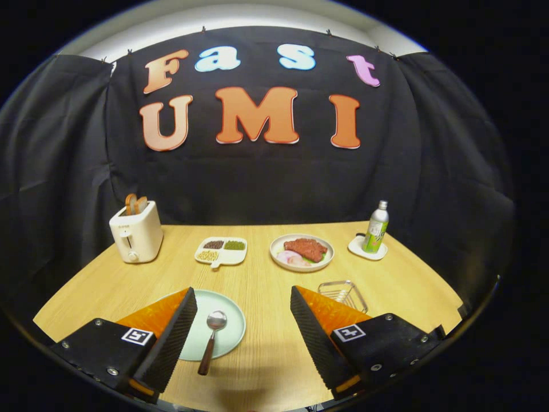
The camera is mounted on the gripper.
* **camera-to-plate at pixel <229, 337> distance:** 24.5 cm.
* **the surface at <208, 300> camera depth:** 33.5 cm.
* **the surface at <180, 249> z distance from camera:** 55.9 cm.
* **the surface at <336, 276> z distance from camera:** 45.2 cm.
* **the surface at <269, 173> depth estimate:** 81.3 cm.
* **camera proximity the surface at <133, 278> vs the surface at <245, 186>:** The surface at <133, 278>.
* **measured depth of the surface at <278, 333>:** 27.1 cm.
